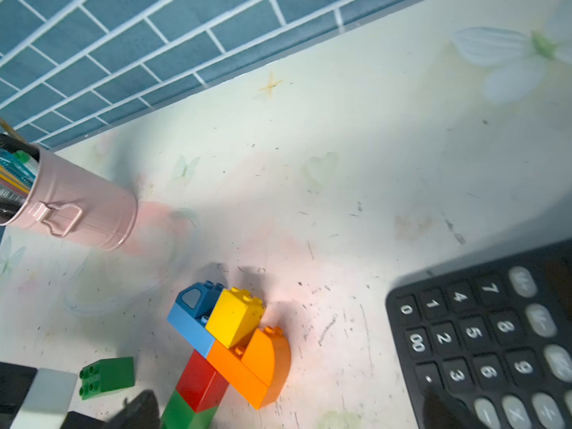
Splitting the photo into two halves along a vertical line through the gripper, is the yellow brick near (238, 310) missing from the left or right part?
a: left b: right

b

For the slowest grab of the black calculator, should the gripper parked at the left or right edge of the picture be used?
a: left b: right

a

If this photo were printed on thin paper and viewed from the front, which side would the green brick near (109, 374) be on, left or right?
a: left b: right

a

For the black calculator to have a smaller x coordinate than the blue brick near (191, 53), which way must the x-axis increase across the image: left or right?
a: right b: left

b

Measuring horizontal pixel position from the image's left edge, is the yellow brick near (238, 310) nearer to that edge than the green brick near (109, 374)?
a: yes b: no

b

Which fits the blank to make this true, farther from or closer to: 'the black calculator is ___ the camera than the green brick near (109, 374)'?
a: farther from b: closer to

b

